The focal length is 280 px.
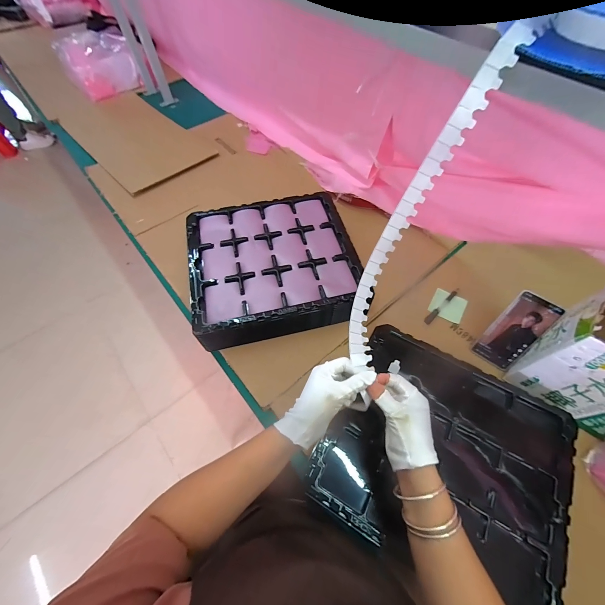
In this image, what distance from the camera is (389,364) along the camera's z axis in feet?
1.82

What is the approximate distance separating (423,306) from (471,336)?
12.1 centimetres

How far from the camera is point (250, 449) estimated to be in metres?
0.37

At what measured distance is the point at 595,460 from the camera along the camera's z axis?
0.50 meters

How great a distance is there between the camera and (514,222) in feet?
2.23

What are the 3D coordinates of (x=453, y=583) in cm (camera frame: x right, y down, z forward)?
(16.1, 30.0, 29.9)

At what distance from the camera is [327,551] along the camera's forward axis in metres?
0.38

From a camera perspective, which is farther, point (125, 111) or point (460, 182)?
point (125, 111)

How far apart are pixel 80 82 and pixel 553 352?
1705mm

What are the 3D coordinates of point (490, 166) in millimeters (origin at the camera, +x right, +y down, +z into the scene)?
(406, -293, 606)

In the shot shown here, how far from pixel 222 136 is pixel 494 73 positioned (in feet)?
3.05

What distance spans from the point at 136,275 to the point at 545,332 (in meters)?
1.85

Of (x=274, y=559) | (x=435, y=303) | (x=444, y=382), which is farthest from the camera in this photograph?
(x=435, y=303)

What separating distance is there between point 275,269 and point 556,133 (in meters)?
0.55

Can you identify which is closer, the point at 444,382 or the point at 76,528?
the point at 444,382

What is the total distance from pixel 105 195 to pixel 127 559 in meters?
0.90

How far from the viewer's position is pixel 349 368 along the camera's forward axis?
0.40m

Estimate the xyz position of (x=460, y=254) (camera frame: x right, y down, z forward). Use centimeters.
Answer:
(43.2, -13.1, 76.6)

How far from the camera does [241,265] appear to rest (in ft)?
2.07

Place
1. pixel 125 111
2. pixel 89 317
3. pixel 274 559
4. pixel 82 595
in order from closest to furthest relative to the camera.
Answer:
1. pixel 82 595
2. pixel 274 559
3. pixel 125 111
4. pixel 89 317

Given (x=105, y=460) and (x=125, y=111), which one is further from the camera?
(x=105, y=460)

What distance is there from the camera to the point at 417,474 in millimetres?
346

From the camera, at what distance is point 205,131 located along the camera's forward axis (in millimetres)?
1031
